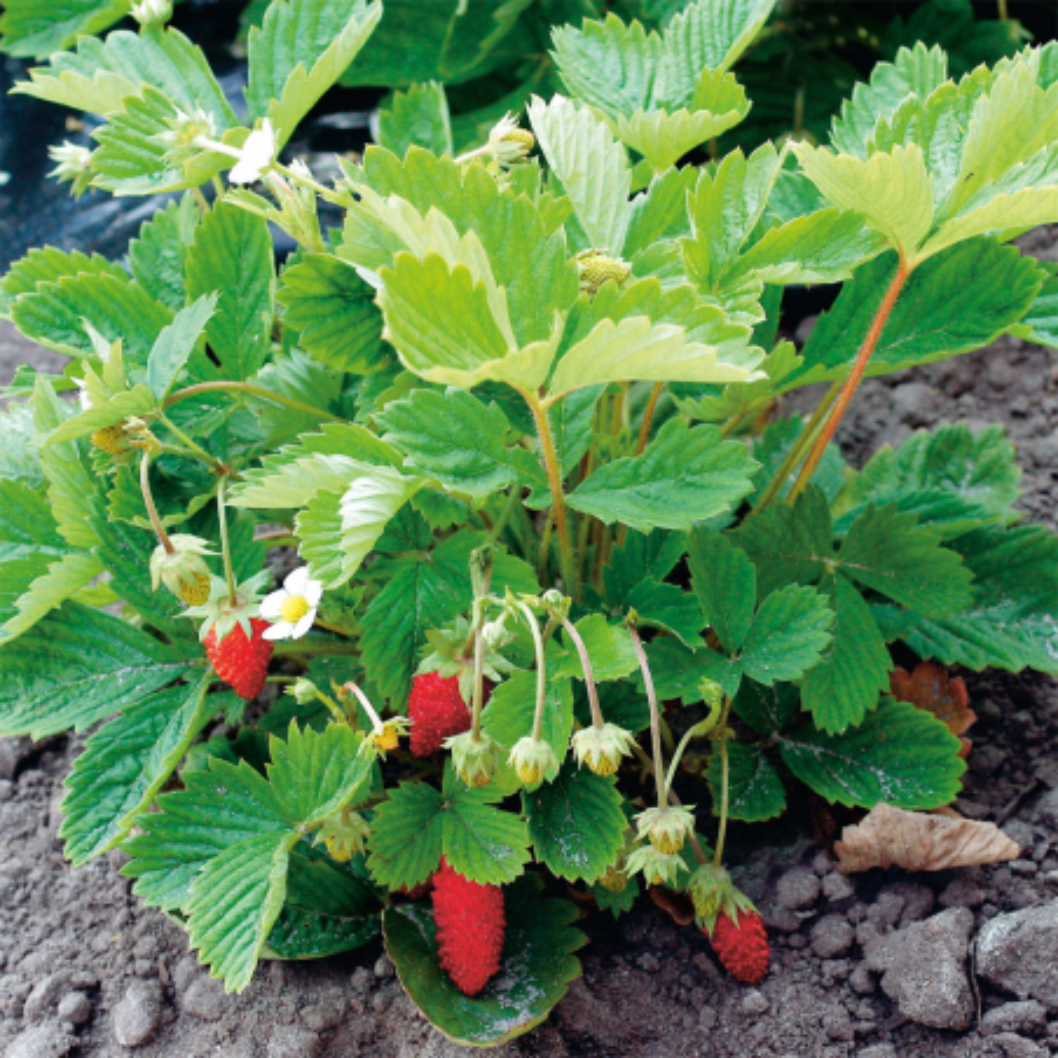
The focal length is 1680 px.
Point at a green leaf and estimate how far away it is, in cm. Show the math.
Position in the image: (923, 310)
Edge pixels: (782, 387), (1038, 270)
Span in pixels = √((1038 - 782)² + (387 - 270)²) = 281 px
Physical span ≈ 4.9 cm
Depth = focal length × physical span / span in pixels = 1680 × 4.9 / 281 = 29.3 cm
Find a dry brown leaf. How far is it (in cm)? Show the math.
Position in the image: (918, 841)
Edge pixels: (836, 843), (1017, 843)
Span in pixels = 1017 - 836 = 181 px
Physical span ≈ 3.2 cm
Depth = focal length × physical span / span in pixels = 1680 × 3.2 / 181 = 29.7 cm
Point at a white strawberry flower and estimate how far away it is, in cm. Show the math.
Position in the image: (293, 607)
Edge pixels: (272, 637), (310, 576)
Span in pixels = √((310 - 272)² + (637 - 576)²) = 72 px
Physical span ≈ 1.1 cm
Depth = focal length × physical span / span in pixels = 1680 × 1.1 / 72 = 25.7 cm
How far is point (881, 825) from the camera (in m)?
0.300
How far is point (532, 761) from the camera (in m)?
0.246
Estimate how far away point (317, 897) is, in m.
0.296
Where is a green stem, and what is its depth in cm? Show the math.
Position in the image: (853, 378)
Edge pixels: (792, 502), (907, 263)
Span in pixels = √((907 - 792)² + (502 - 263)²) = 265 px
Physical span ≈ 4.5 cm
Depth = focal length × physical span / span in pixels = 1680 × 4.5 / 265 = 28.5 cm
